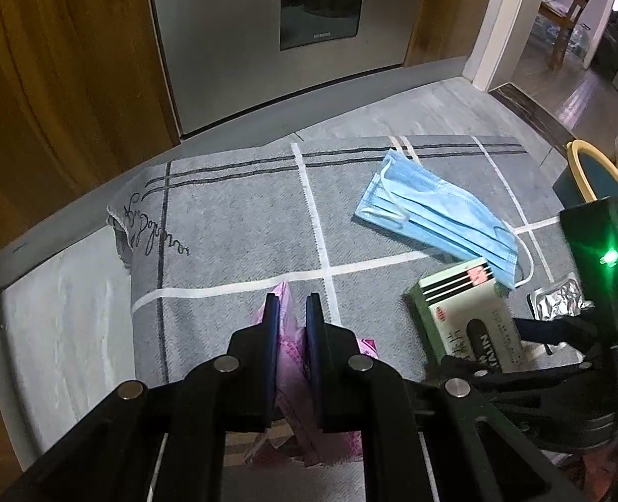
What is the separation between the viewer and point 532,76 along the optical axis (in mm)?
1134

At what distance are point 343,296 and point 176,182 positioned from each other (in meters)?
0.190

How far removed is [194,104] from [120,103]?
130mm

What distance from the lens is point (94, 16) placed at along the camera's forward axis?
22.5 cm

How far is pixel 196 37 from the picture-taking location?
347 mm

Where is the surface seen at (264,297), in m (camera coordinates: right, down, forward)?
(-0.034, 0.036, 0.235)

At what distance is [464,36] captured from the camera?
73.7cm

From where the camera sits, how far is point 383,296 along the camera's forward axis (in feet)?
0.807

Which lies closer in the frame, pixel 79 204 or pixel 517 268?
pixel 517 268

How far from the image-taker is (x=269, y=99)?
54.2 centimetres

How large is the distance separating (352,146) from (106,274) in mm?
458

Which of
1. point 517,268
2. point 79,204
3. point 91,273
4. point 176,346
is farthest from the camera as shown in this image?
point 91,273

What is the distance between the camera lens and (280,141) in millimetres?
648

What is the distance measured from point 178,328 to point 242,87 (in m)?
0.437

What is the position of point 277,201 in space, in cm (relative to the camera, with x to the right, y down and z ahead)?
(-2.9, -4.5, 28.0)

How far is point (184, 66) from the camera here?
376 mm

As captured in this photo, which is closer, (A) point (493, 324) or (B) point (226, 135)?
(A) point (493, 324)

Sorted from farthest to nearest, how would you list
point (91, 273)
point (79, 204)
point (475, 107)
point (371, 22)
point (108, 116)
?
point (475, 107)
point (371, 22)
point (91, 273)
point (79, 204)
point (108, 116)

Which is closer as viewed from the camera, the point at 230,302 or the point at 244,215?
the point at 230,302

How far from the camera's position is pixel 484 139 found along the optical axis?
14.23 inches

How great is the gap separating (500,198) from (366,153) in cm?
16.9

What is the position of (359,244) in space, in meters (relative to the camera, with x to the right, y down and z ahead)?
(0.044, -0.005, 0.267)

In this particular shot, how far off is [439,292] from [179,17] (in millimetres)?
446
